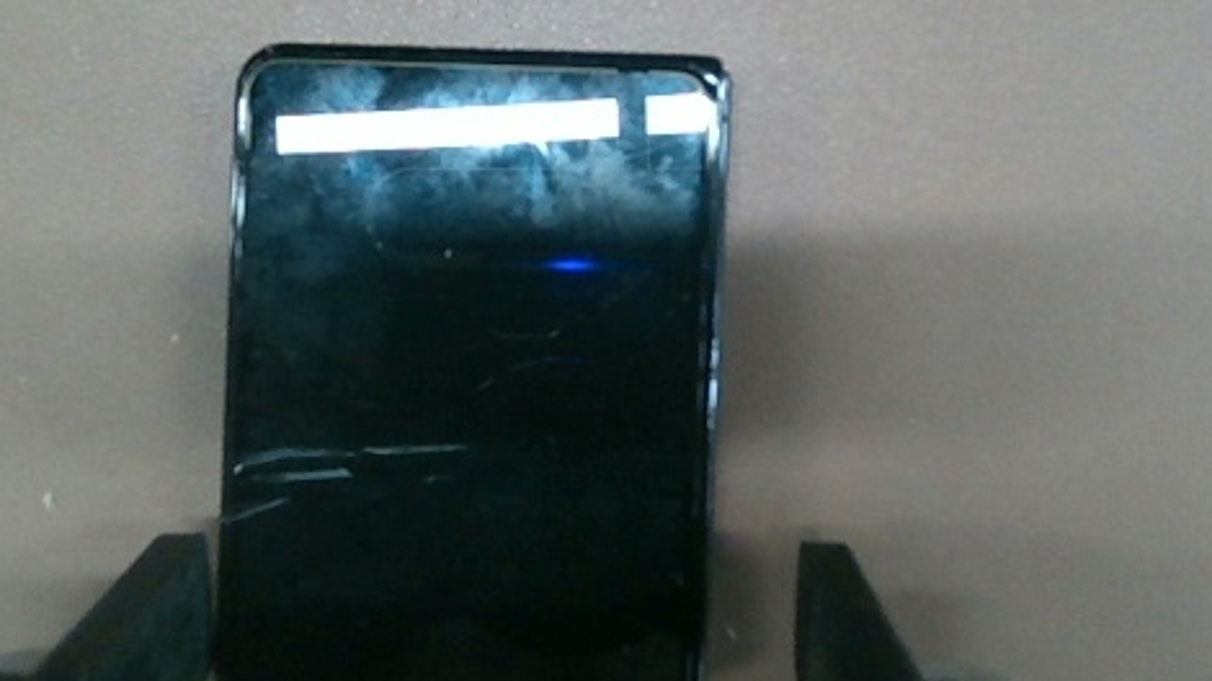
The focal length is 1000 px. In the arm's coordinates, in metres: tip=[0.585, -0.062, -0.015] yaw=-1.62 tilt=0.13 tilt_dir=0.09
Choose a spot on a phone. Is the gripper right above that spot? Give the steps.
Phone: pixel (473, 424)
Where the gripper would land: (513, 565)
Error right in the image ≈ -0.003 m
Error up in the image ≈ 0.029 m
Image right, in the arm's axes = (cos(yaw), sin(yaw)) = (cos(-1.62), sin(-1.62)) = (-0.049, -0.999)
Image up, in the arm's axes = (-sin(yaw), cos(yaw)) = (0.999, -0.049)
Move = error right × image right + error up × image up = -0.003 × (-0.049, -0.999) + 0.029 × (0.999, -0.049) = (0.029, 0.002) m
New position = tip + move = (0.585, -0.062) + (0.029, 0.002) = (0.614, -0.060) m
Distance to move = √(0.029² + 0.002²) = 0.029 m
Lined up (within 0.02 m)? 0.029 ≥ 0.02, so no
